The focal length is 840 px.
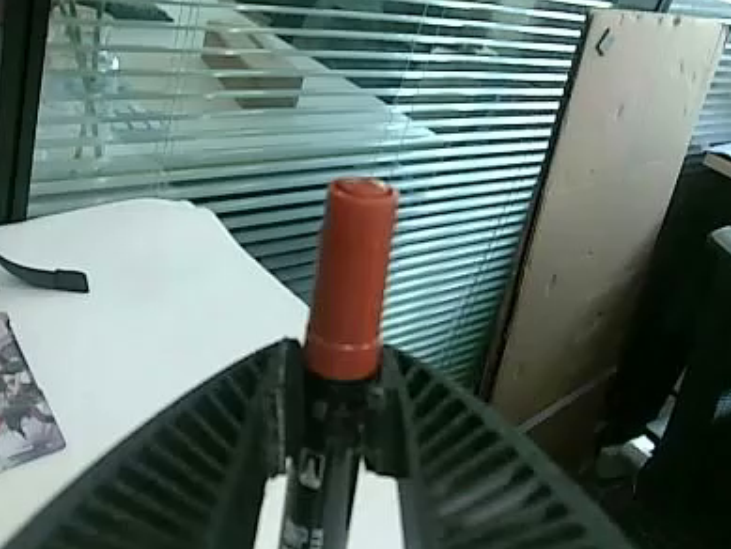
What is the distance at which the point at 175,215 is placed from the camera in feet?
2.720

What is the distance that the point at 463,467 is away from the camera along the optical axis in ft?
0.344

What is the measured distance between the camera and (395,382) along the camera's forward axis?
0.123 meters

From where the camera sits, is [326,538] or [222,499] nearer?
[222,499]

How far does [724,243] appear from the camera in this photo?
0.635m

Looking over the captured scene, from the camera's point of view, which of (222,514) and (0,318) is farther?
(0,318)

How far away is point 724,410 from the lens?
0.698 m

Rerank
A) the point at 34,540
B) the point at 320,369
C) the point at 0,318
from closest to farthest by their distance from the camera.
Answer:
the point at 34,540
the point at 320,369
the point at 0,318

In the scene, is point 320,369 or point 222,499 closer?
point 222,499

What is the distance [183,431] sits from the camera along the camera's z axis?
108 millimetres

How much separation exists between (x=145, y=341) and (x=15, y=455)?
5.82 inches

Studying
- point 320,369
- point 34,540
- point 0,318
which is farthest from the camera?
point 0,318

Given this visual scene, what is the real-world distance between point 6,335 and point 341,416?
505 millimetres

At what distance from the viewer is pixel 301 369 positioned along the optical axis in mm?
135

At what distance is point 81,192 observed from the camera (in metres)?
0.866

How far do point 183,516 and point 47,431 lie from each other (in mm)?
495

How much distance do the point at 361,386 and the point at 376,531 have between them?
446 mm

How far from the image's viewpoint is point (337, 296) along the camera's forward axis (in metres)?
0.130

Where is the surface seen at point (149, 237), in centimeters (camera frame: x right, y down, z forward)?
(-20.0, -3.4, 78.3)

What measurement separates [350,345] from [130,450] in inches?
1.59

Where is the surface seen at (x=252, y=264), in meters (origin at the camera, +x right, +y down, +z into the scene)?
(-0.106, -0.010, 0.794)

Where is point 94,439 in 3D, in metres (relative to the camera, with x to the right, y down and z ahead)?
(-0.177, 0.107, 0.564)
